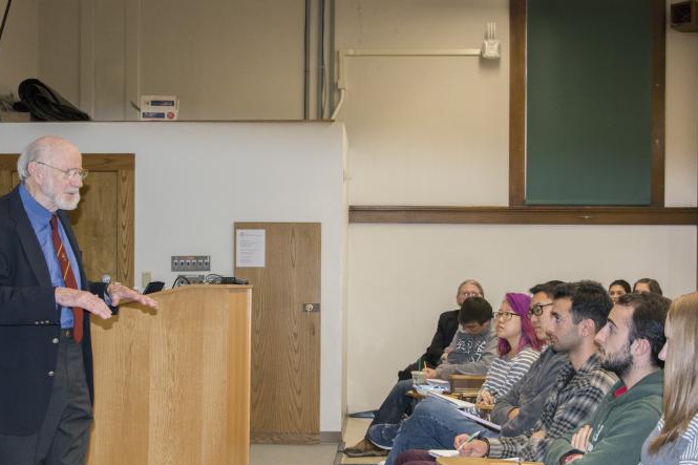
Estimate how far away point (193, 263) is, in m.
6.31
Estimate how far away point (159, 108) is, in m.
6.57
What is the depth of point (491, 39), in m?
7.27
